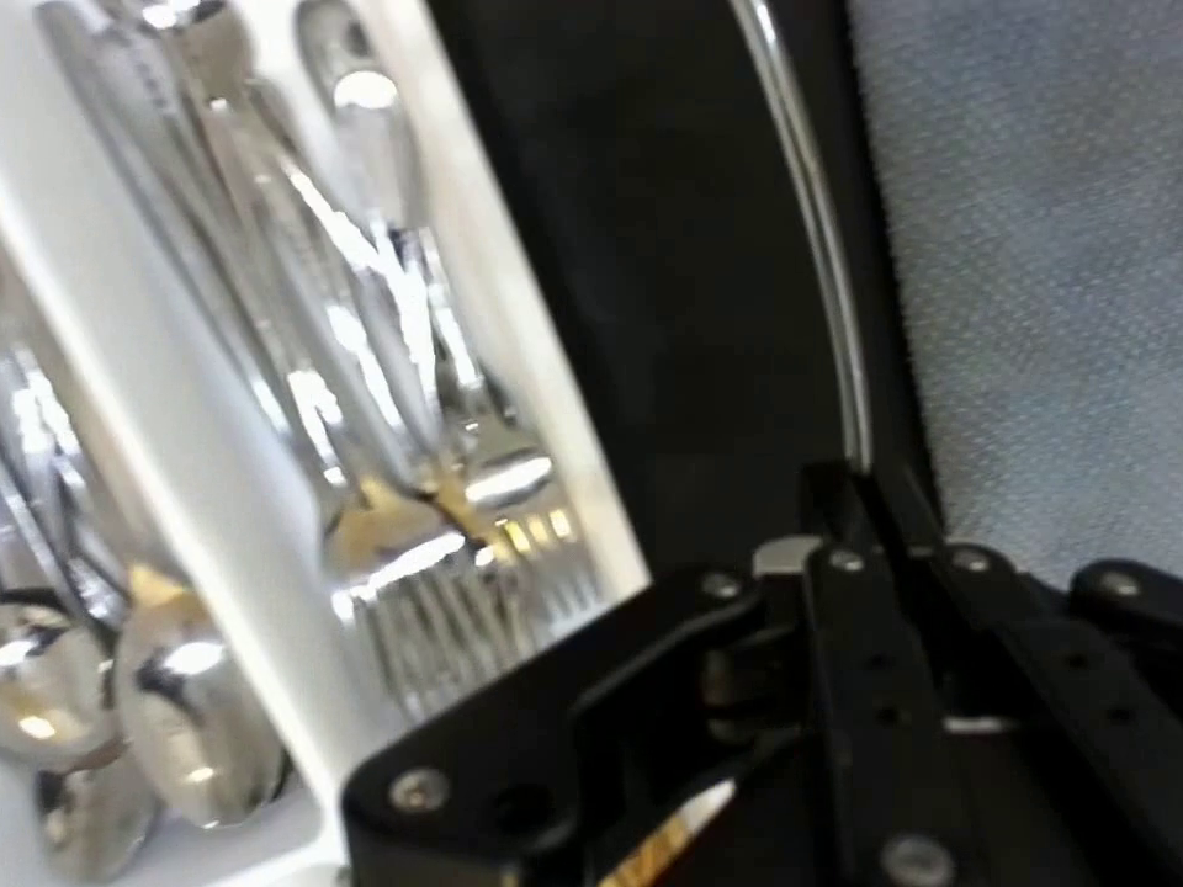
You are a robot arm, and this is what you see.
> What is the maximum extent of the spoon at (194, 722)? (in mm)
64 mm
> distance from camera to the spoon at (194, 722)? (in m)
0.240 m
